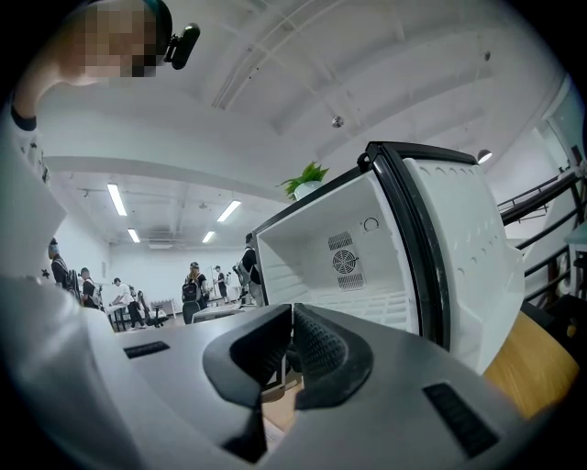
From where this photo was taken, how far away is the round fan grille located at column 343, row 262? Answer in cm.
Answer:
45.0 cm
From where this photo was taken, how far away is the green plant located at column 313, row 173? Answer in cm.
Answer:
41.4 cm
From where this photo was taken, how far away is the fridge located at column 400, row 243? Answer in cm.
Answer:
19.0 cm
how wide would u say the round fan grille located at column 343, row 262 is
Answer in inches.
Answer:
3.2 in
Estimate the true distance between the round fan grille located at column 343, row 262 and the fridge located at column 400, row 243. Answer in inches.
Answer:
10.7 in
